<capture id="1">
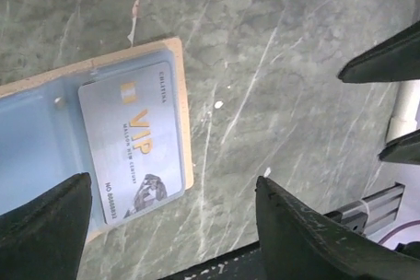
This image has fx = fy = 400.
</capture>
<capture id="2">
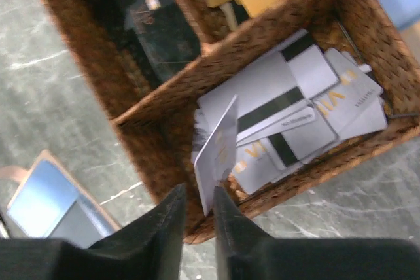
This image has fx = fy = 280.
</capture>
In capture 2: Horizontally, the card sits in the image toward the right.
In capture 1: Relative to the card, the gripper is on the right.
